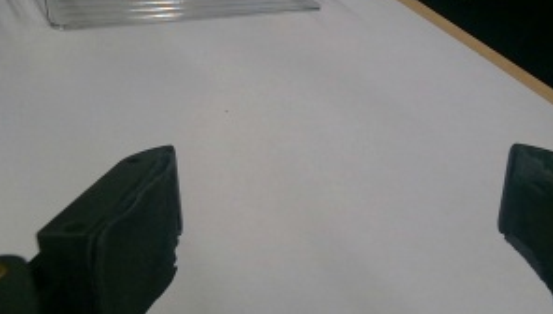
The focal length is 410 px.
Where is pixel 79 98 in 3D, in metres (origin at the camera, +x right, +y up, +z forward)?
(-0.113, 0.034, 0.240)

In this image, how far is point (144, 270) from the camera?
77 millimetres

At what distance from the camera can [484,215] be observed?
0.826 ft

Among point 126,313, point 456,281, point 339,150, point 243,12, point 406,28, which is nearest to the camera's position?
point 126,313

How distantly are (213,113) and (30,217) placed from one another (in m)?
0.114

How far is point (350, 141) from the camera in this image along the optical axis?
0.891 feet

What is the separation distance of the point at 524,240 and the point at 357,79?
0.857ft

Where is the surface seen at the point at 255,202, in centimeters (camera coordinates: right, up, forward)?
(-1.1, -2.4, 21.6)

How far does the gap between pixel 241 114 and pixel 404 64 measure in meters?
0.188

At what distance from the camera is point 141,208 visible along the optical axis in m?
0.075

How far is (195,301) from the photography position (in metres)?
0.172

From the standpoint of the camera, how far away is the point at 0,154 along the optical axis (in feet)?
0.660

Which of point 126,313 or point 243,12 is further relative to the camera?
point 243,12

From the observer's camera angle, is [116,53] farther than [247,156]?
Yes

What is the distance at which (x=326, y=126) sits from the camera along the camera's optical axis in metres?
0.276

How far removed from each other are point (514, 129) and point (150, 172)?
1.139 ft

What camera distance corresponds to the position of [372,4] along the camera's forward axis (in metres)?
0.460

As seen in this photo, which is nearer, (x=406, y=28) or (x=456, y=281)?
(x=456, y=281)

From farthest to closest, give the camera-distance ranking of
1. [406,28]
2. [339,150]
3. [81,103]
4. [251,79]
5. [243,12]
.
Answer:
[406,28] → [243,12] → [251,79] → [339,150] → [81,103]

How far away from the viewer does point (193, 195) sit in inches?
8.28

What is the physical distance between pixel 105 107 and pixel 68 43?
68mm

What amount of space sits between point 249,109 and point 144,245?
19.8 centimetres

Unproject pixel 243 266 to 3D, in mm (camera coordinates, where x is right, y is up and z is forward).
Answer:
(-15, -50, 189)
